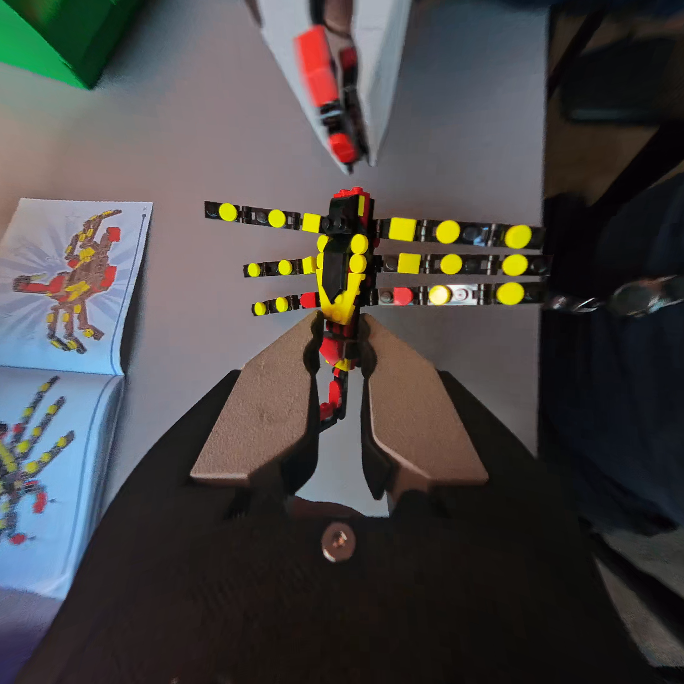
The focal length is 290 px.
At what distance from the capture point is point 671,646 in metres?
0.791

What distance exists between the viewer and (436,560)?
0.048 meters

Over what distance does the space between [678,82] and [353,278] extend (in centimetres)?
40.5

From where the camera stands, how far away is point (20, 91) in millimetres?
238

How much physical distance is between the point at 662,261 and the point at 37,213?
0.468 meters

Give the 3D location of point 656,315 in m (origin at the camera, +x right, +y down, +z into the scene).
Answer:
(0.232, -0.019, 0.212)

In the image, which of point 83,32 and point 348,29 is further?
point 83,32

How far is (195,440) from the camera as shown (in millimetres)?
72

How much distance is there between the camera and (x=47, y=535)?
177 millimetres

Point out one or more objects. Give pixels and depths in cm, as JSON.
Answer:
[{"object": "grey bench", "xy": [462, 111], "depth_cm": 22.2}]

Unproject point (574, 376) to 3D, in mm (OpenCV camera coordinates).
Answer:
(223, 33, 275)

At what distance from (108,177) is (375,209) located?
0.685ft

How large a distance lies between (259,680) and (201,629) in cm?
1.0

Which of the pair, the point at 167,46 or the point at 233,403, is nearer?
the point at 233,403

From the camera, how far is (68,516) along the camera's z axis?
177mm

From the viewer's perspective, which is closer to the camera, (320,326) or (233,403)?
(233,403)

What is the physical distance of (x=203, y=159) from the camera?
22.4cm

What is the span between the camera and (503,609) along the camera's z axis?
43 mm
